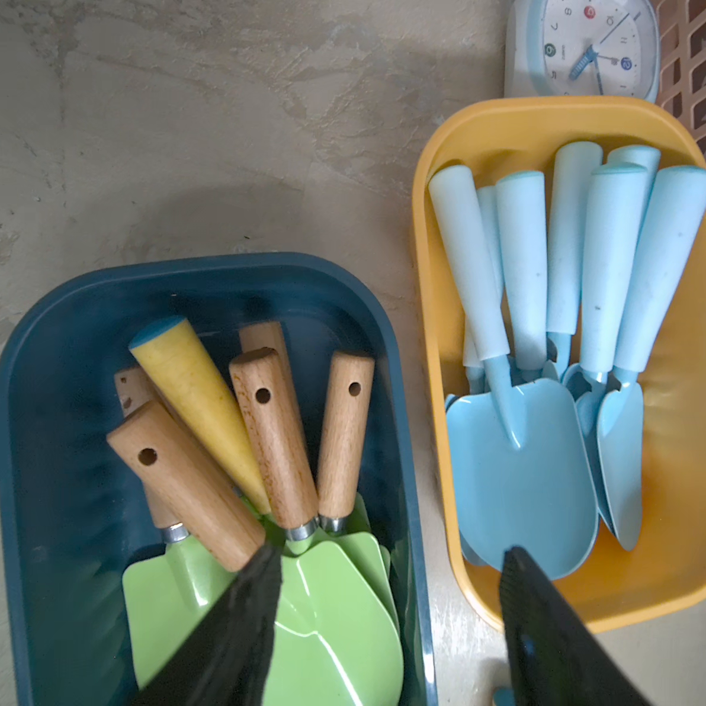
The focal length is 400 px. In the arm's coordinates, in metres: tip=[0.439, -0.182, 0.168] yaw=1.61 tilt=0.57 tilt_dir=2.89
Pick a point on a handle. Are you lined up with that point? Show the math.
Handle: at (156, 448)
Where the gripper would land: (361, 466)
Error right in the image ≈ -0.083 m
Error up in the image ≈ 0.016 m
Image right, in the arm's axes = (cos(yaw), sin(yaw)) = (cos(1.61), sin(1.61)) = (-0.039, 0.999)
Image up, in the arm's axes = (-sin(yaw), cos(yaw)) = (-0.999, -0.039)
Move = error right × image right + error up × image up = -0.083 × (-0.039, 0.999) + 0.016 × (-0.999, -0.039) = (-0.013, -0.084) m
Target = tip + move = (0.439, -0.182) + (-0.013, -0.084) = (0.426, -0.266) m
Distance to move = √((-0.013)² + (-0.084)²) = 0.085 m
Lined up (within 0.02 m)? 0.085 ≥ 0.02, so no
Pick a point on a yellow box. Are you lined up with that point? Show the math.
Yellow box: at (503, 137)
Where the gripper would land: (361, 466)
Error right in the image ≈ 0.069 m
Error up in the image ≈ 0.153 m
Image right, in the arm's axes = (cos(yaw), sin(yaw)) = (cos(1.61), sin(1.61)) = (-0.039, 0.999)
Image up, in the arm's axes = (-sin(yaw), cos(yaw)) = (-0.999, -0.039)
Move = error right × image right + error up × image up = 0.069 × (-0.039, 0.999) + 0.153 × (-0.999, -0.039) = (-0.156, 0.063) m
Target = tip + move = (0.439, -0.182) + (-0.156, 0.063) = (0.283, -0.119) m
Distance to move = √((-0.156)² + 0.063²) = 0.168 m
Lined up (within 0.02 m)? 0.168 ≥ 0.02, so no
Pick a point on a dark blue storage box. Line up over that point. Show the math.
Dark blue storage box: at (77, 529)
Where the gripper would land: (361, 466)
Error right in the image ≈ -0.130 m
Error up in the image ≈ -0.024 m
Image right, in the arm's axes = (cos(yaw), sin(yaw)) = (cos(1.61), sin(1.61)) = (-0.039, 0.999)
Image up, in the arm's axes = (-sin(yaw), cos(yaw)) = (-0.999, -0.039)
Move = error right × image right + error up × image up = -0.130 × (-0.039, 0.999) + (-0.024) × (-0.999, -0.039) = (0.029, -0.129) m
Target = tip + move = (0.439, -0.182) + (0.029, -0.129) = (0.468, -0.311) m
Distance to move = √(0.029² + (-0.129)²) = 0.132 m
Already lined up (within 0.02 m)? 0.132 ≥ 0.02, so no
